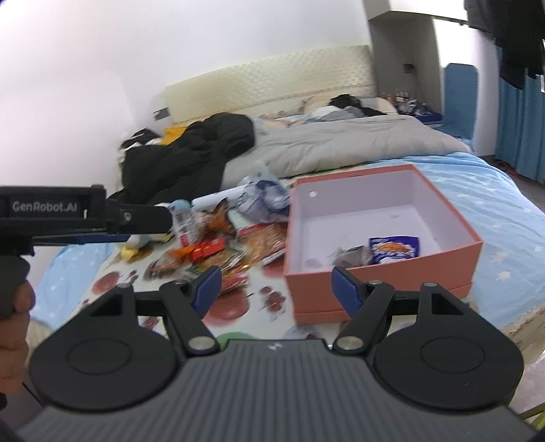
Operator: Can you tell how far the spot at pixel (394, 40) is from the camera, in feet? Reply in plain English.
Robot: Close to 5.2 feet.
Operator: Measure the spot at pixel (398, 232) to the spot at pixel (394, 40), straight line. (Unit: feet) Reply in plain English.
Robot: Somewhere around 6.5 feet.
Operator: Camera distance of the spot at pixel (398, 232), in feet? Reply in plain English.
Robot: Roughly 1.7 feet from the viewpoint.
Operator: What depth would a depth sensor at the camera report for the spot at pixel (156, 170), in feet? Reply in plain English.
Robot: About 2.8 feet.
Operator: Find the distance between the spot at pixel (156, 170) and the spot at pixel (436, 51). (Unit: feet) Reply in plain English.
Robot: ~6.5 feet
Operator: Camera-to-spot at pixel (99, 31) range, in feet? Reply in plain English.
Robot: 4.5 feet or so.
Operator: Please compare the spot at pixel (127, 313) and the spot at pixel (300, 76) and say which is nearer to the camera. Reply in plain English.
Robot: Looks like the spot at pixel (127, 313).
